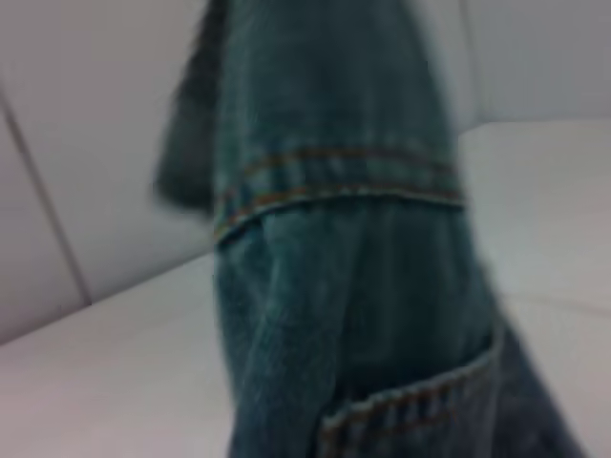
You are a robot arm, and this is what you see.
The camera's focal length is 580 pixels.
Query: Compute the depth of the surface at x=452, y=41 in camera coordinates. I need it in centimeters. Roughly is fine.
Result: 92 centimeters
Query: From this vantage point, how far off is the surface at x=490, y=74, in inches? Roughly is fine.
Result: 37 inches
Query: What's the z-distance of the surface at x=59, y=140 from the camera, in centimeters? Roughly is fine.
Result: 65 centimeters
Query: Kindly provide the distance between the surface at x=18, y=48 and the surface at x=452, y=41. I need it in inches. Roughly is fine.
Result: 24 inches
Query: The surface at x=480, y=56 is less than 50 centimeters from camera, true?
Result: nope
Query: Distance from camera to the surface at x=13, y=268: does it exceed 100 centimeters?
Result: nope
